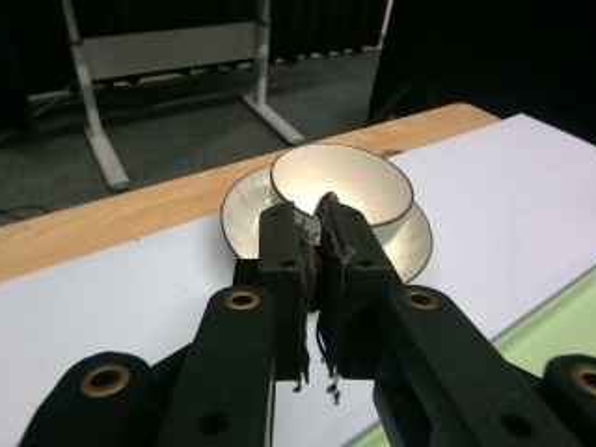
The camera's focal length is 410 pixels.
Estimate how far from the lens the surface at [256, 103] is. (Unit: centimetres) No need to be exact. It's about 192 centimeters away.
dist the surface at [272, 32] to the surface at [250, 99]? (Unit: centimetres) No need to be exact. Straight line: 56 centimeters.
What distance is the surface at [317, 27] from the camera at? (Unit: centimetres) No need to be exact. Somewhere near 239 centimeters.
